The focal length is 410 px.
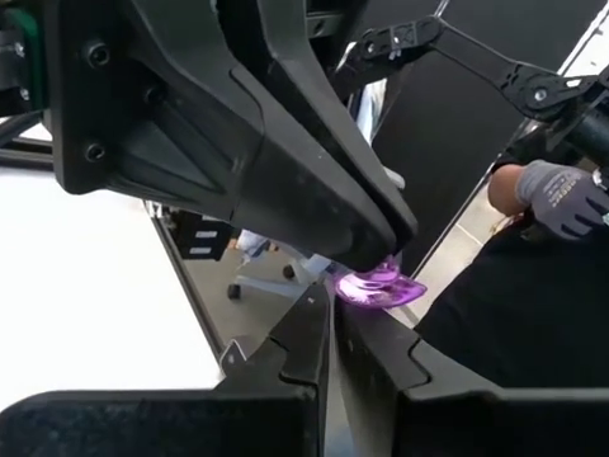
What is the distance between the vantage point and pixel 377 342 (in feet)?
0.241

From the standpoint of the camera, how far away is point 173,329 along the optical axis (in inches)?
18.88

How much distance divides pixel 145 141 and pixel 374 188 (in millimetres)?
59

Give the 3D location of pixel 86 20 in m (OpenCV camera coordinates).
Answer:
(-0.042, -0.040, 0.077)

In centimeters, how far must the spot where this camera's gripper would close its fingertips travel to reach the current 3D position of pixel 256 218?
3.0

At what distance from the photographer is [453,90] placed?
79.14 inches

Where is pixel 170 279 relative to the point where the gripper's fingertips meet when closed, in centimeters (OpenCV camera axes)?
(-18.8, 4.9, 43.9)

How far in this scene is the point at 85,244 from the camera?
1.755 ft

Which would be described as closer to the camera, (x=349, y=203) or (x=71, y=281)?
(x=349, y=203)

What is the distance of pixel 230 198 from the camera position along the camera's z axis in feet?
0.339

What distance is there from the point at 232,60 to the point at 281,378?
0.070m

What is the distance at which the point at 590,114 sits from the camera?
1.234 ft

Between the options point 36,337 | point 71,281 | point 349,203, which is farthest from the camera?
point 71,281

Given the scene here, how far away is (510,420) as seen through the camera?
0.117ft

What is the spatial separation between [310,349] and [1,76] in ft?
0.277

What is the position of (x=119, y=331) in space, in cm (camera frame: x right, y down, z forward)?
(-20.4, 11.4, 44.5)

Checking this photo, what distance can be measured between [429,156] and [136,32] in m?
2.166

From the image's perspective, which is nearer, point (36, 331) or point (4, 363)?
point (4, 363)

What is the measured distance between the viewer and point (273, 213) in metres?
0.101

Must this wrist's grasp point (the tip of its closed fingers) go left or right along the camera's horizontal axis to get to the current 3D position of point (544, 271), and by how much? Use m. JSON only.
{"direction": "right", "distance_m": 0.359}

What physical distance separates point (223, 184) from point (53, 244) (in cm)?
50.8

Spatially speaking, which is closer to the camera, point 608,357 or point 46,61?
point 46,61

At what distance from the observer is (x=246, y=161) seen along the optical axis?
94 millimetres

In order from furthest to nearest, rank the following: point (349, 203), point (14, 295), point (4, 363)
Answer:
point (14, 295), point (4, 363), point (349, 203)

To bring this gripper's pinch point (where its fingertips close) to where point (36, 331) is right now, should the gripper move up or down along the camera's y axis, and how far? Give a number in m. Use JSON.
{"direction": "down", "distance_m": 0.084}

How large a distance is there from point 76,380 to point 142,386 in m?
0.061

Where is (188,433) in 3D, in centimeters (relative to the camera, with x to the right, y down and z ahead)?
(-1.0, 1.8, 3.5)
